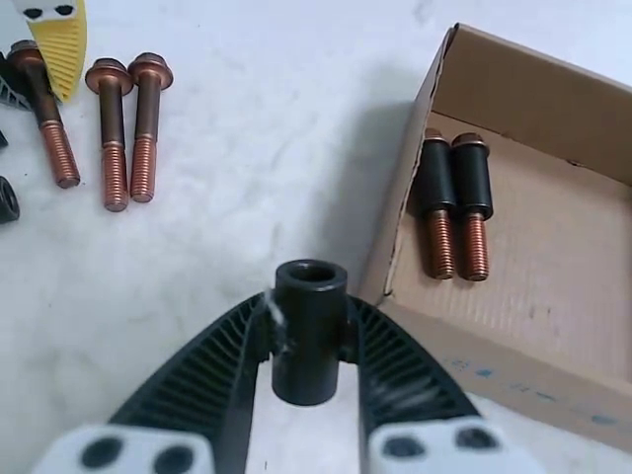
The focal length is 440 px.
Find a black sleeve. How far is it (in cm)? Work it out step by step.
Location: (309, 341)
Opposite edges: (310, 260), (310, 405)
Size in pixels = 405 - 260 = 145 px
Real size ≈ 4.1 cm
Distance from the camera = focal length × real size / size in pixels = 440 × 4.1 / 145 = 12.4 cm
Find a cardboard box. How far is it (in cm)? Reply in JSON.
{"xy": [553, 295], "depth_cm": 21.4}
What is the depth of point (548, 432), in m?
0.18
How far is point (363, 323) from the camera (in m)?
0.12
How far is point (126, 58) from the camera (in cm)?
23.1
